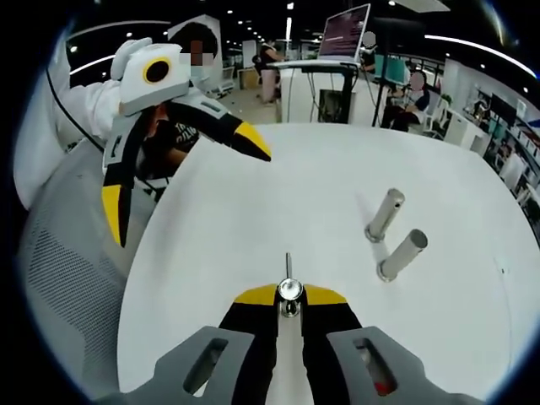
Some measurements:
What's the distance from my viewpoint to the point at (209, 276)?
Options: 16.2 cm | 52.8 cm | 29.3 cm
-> 16.2 cm
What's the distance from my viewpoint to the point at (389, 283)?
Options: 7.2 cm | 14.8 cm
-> 14.8 cm
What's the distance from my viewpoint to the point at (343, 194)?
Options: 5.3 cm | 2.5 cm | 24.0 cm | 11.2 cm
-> 24.0 cm
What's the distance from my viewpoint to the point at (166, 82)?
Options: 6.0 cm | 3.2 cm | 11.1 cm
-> 11.1 cm
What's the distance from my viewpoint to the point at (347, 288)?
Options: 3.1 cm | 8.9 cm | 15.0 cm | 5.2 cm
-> 15.0 cm
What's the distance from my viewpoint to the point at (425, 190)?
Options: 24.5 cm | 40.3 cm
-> 24.5 cm
